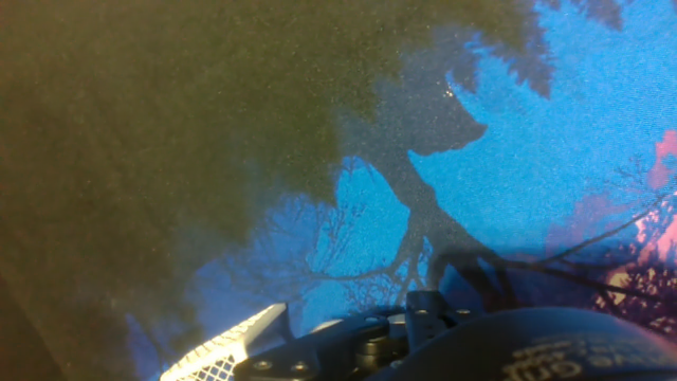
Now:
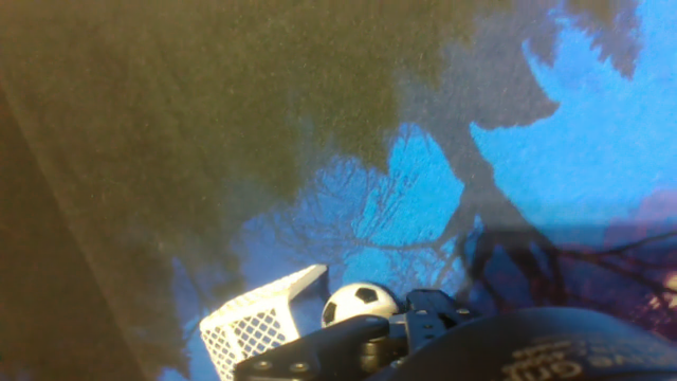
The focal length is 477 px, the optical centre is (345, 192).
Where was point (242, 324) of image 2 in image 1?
[202, 374]
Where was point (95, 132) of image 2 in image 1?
[36, 195]
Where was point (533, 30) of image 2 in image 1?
[455, 60]
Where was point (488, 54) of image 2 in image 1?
[417, 85]
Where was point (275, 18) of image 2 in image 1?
[212, 67]
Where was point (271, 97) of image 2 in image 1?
[214, 143]
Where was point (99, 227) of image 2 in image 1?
[46, 291]
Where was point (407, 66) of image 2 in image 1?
[344, 102]
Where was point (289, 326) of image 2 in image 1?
hidden
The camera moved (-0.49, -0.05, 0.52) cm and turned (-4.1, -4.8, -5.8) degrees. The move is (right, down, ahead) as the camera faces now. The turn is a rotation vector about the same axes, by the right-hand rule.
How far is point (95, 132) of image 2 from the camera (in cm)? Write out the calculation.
Same point in image 1: (36, 195)
Lens distortion: small
Without the rotation = (36, 195) rotated by (4.1, 4.8, 5.8) degrees = (92, 134)
Disparity in x = 92 - 95 = -3 px, too small to triangulate
Depth by eye: about 27.5 cm
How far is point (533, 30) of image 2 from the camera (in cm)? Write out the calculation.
Same point in image 1: (455, 60)
Lens distortion: small
Without the rotation = (455, 60) rotated by (4.1, 4.8, 5.8) degrees = (516, 33)
Disparity in x = 516 - 533 = -17 px
Pixels from centre = 516 - 345 = 171 px
Depth = (focal length * move right - pixels from centre * move ahead) / disparity = (477 * (-0.49) - 171 * 0.52) / (-17) = (-233.73 - 88.92) / (-17) = -322.65 / (-17) = 19.0 cm
